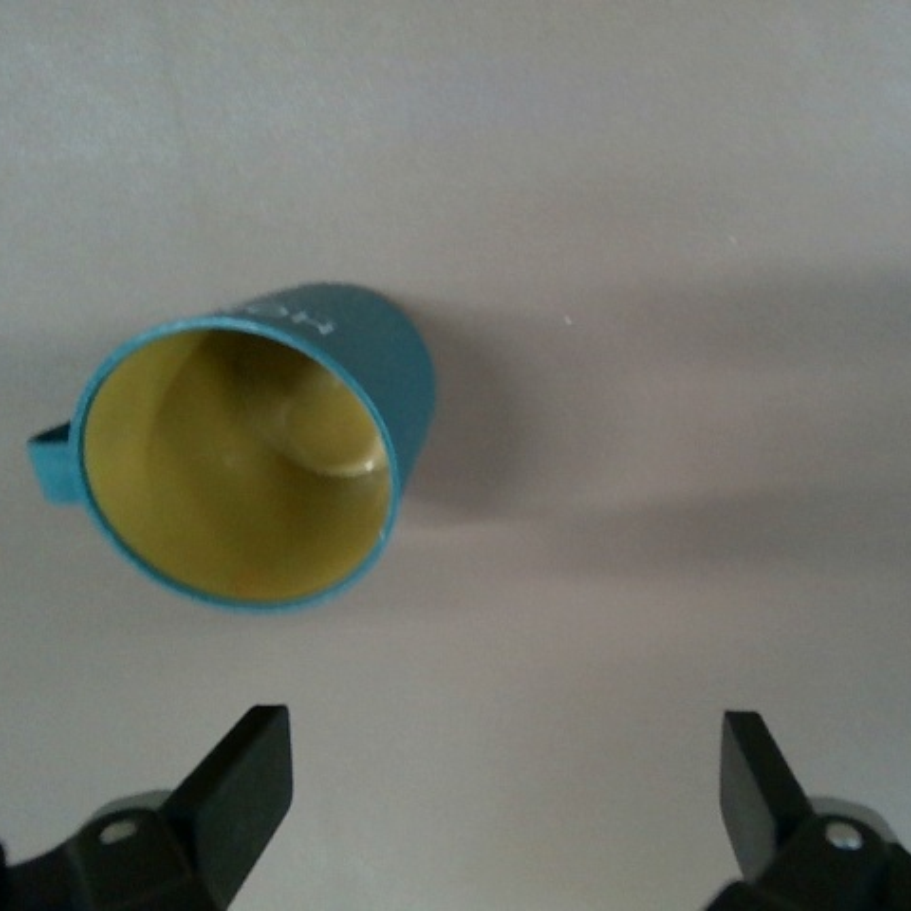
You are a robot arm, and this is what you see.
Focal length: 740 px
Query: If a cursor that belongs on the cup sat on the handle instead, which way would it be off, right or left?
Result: left
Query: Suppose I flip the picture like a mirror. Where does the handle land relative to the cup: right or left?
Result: right
